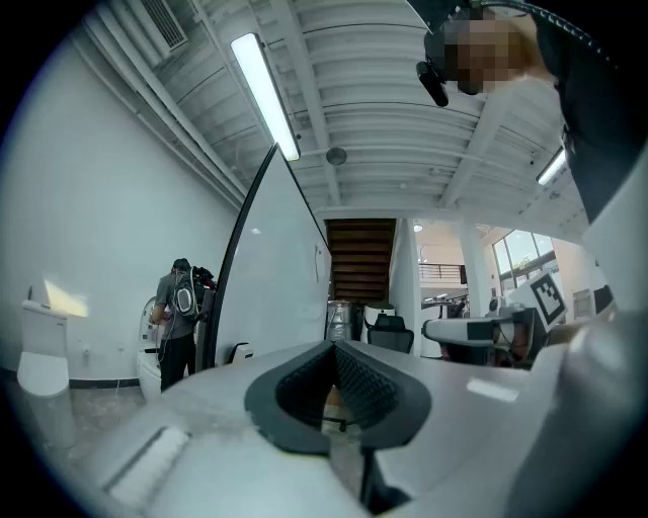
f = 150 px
### What's the camera-distance offset of the spot at <425, 284> beyond the spot at <221, 312>, in centimetres?
Just about 368.3cm.

### Find which of the spot at <419, 216> and the whiteboard at <278, 284> lies farther from the camera.
The spot at <419, 216>, it's more distant.

### Tell me: the spot at <274, 308> or the spot at <383, 369>, which is nearer the camera?
The spot at <383, 369> is closest.

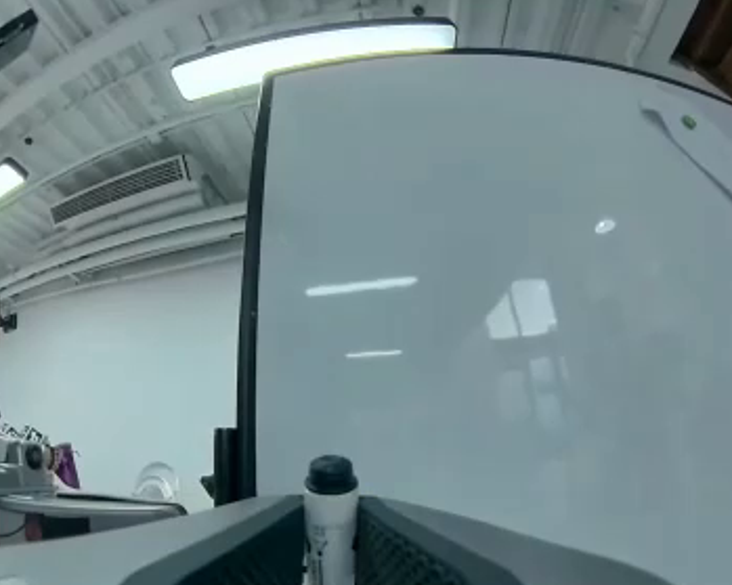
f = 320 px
### What's the camera-distance offset of the spot at <139, 288> beyond the spot at <206, 200>, in centimetres?
Just about 39.5cm.

### Find which of the spot at <426, 256> and the spot at <133, 435> lies farther from the camera.
The spot at <133, 435>, it's more distant.

### Tell me: the spot at <460, 502> or the spot at <158, 137>, which is nearer the camera?
The spot at <460, 502> is closest.

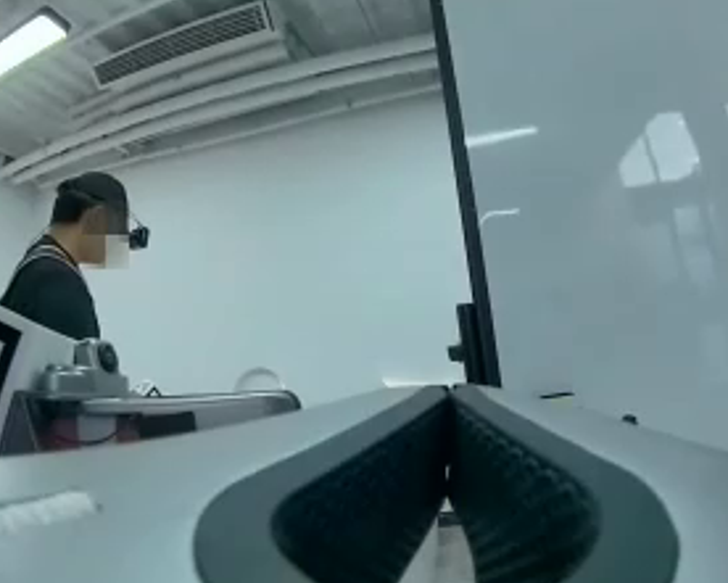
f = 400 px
### What's the camera-distance offset of the spot at <138, 304> beyond the spot at <167, 40>, in centimetres?
Just about 113.5cm.

### Find which of the spot at <122, 51> and the spot at <199, 291> lies farther from the camera.
The spot at <199, 291>, it's more distant.

### Tell me: the spot at <172, 172> or the spot at <217, 77>, which is nearer the camera?
The spot at <217, 77> is closest.

